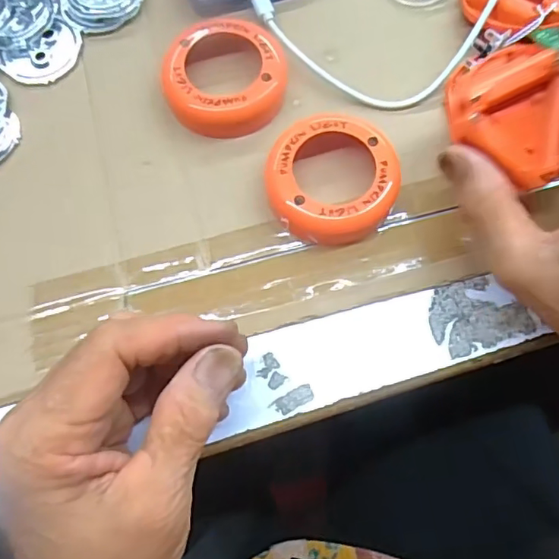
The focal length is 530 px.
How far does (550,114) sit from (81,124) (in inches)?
9.57

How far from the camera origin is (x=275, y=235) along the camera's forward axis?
0.278 metres

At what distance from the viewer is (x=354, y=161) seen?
0.950ft

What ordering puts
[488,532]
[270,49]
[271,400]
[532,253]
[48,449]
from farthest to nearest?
[488,532] → [270,49] → [271,400] → [532,253] → [48,449]

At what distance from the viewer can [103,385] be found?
18.6 centimetres

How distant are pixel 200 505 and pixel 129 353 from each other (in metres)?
0.215

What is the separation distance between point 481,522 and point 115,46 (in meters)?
0.384

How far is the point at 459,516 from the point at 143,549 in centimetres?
26.5

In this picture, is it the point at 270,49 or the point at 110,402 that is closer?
the point at 110,402

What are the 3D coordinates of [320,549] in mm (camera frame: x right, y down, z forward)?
(28, 183, 361)

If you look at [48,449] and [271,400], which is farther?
[271,400]

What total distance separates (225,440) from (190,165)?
14.8 centimetres

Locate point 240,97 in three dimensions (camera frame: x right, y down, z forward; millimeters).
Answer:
(-20, -95, 279)

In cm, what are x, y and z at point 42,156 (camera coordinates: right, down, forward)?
(-13.0, -6.8, 29.2)

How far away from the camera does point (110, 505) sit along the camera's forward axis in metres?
0.176

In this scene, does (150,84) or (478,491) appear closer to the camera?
(150,84)

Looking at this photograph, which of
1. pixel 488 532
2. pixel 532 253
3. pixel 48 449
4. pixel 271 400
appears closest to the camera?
pixel 48 449

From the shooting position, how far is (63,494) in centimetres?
17.6

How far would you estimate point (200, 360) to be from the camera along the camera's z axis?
0.662 ft

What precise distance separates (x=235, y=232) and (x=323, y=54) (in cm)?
11.9

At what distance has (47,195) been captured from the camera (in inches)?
11.23

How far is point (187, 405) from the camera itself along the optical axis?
0.191 metres

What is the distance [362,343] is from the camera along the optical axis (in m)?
0.260
